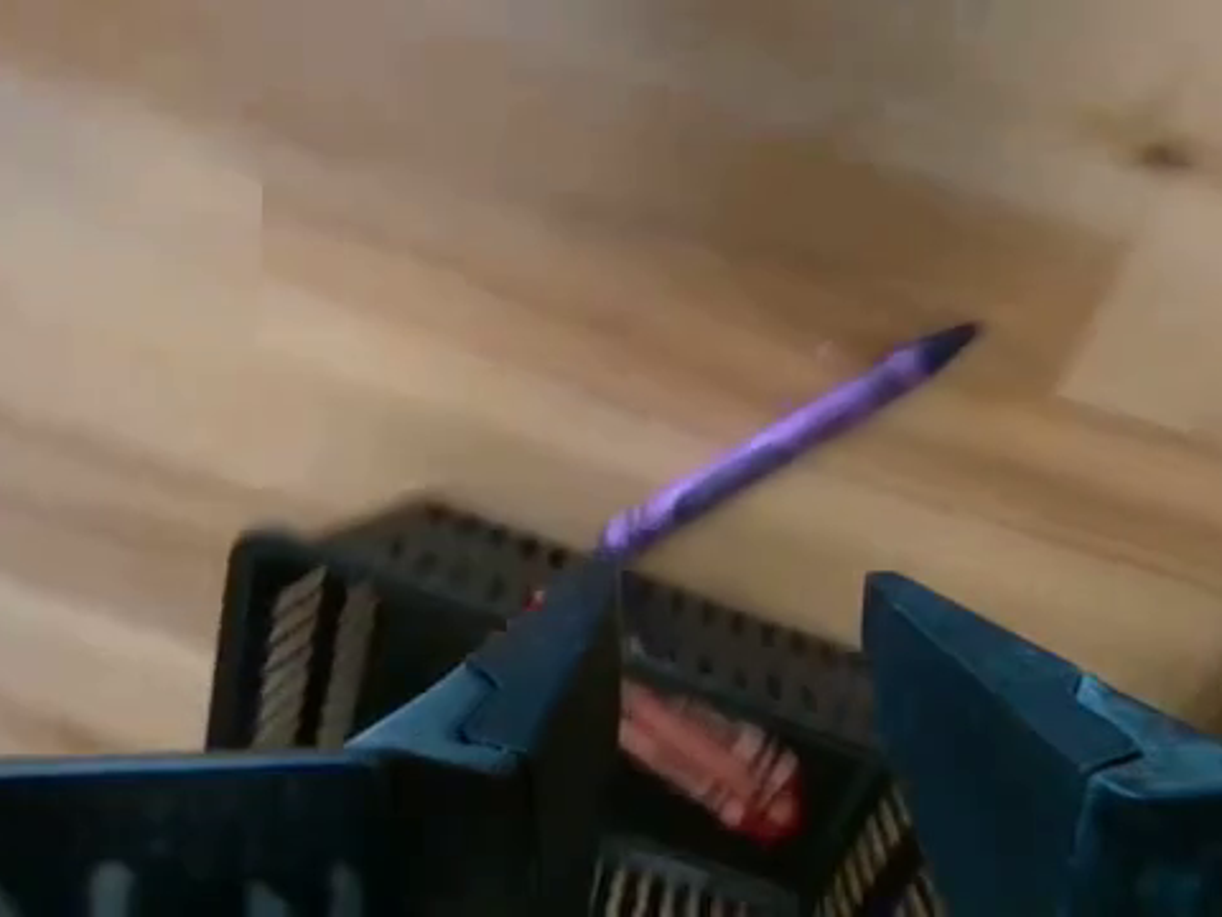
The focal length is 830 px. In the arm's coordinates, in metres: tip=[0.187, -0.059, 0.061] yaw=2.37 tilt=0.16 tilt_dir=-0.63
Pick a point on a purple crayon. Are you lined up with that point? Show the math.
Purple crayon: pixel (915, 360)
Spot straight below the gripper: (788, 418)
Error right in the image ≈ 0.025 m
Error up in the image ≈ 0.015 m
Image right, in the arm's axes = (cos(yaw), sin(yaw)) = (cos(2.37), sin(2.37)) = (-0.717, 0.697)
Image up, in the arm's axes = (-sin(yaw), cos(yaw)) = (-0.697, -0.717)
Move = error right · image right + error up · image up = 0.025 · (-0.717, 0.697) + 0.015 · (-0.697, -0.717) = (-0.028, 0.007) m
Goal = tip + move = (0.187, -0.059) + (-0.028, 0.007) = (0.159, -0.052) m
Length of the move = √((-0.028)² + 0.007²) = 0.029 m
Lined up (within 0.02 m)? 0.029 ≥ 0.02, so no
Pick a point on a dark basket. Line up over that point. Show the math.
Dark basket: pixel (446, 564)
Spot straight below the gripper: (788, 418)
Error right in the image ≈ -0.061 m
Error up in the image ≈ -0.018 m
Image right, in the arm's axes = (cos(yaw), sin(yaw)) = (cos(2.37), sin(2.37)) = (-0.717, 0.697)
Image up, in the arm's axes = (-sin(yaw), cos(yaw)) = (-0.697, -0.717)
Move = error right · image right + error up · image up = -0.061 · (-0.717, 0.697) + (-0.018) · (-0.697, -0.717) = (0.056, -0.030) m
Goal = tip + move = (0.187, -0.059) + (0.056, -0.030) = (0.243, -0.089) m
Length of the move = √(0.056² + (-0.030)²) = 0.064 m
Lined up before the move (within 0.02 m)? 0.064 ≥ 0.02, so no
